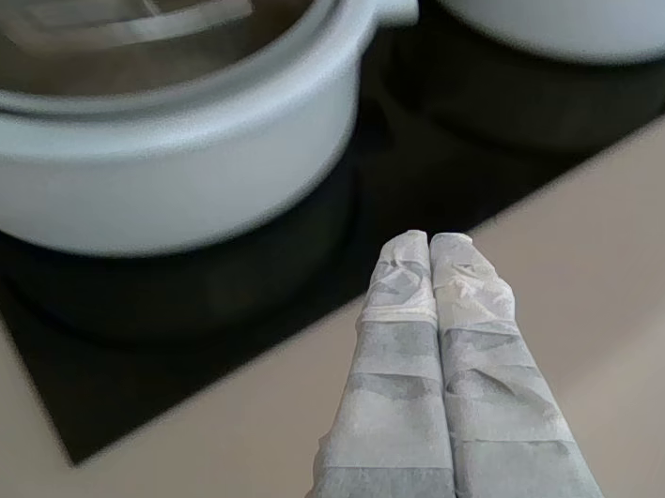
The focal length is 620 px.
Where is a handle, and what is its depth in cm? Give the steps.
Position in the image: (82, 24)
Edge pixels: (6, 34), (252, 4)
Apparent span = sqrt((252 - 6)^2 + (34 - 4)^2) = 248 px
True span ≈ 19.5 cm
Distance from the camera = focal length * true span / apparent span = 620 * 19.5 / 248 = 48.8 cm
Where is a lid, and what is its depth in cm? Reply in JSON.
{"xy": [44, 26], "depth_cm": 49.8}
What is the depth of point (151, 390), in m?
0.366
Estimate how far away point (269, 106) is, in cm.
34.0
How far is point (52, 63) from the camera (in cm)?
48.7
